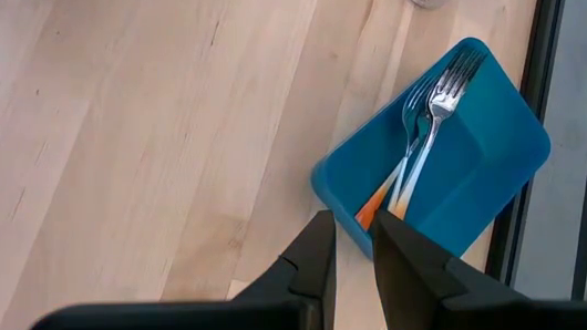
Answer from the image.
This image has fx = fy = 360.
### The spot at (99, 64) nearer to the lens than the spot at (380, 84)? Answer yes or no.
yes

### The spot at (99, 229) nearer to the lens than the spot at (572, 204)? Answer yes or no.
yes

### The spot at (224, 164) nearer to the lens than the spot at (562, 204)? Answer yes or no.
yes

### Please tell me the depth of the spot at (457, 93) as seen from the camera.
31.0 cm

